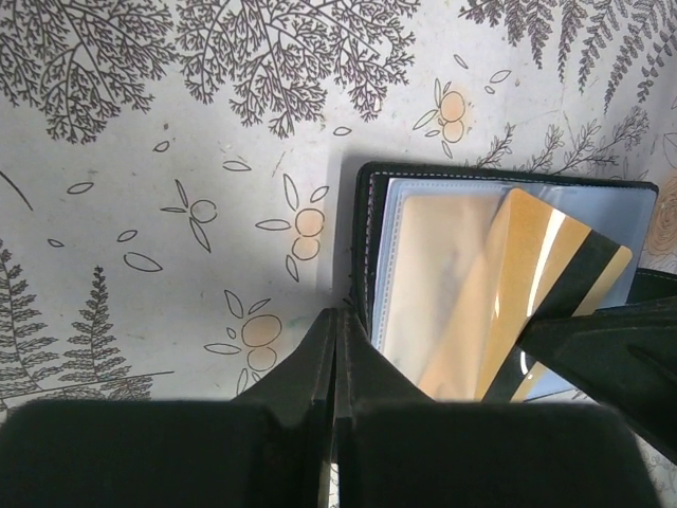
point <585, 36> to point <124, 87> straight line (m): 0.157
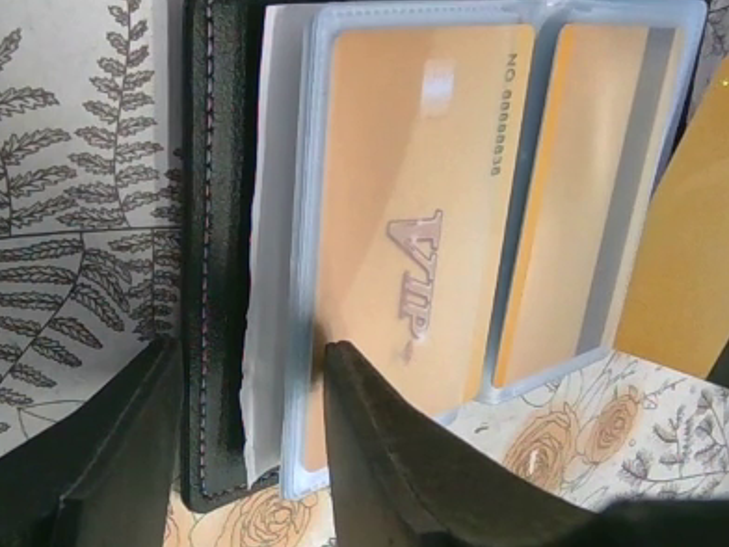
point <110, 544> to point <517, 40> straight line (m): 0.122
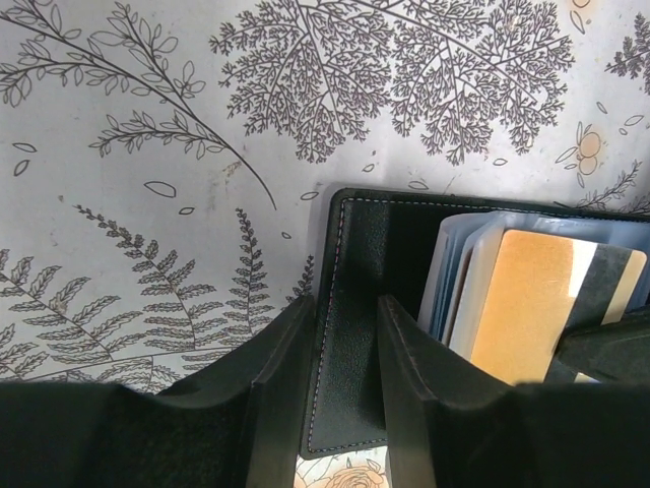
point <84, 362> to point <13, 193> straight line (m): 0.054
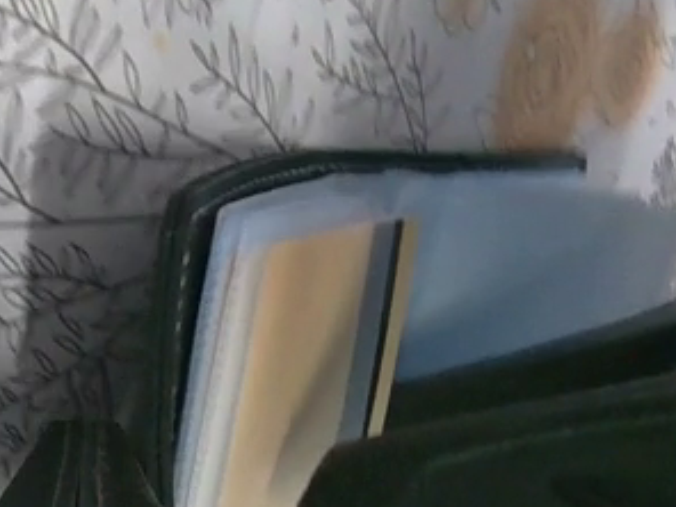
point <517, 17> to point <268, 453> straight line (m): 0.106
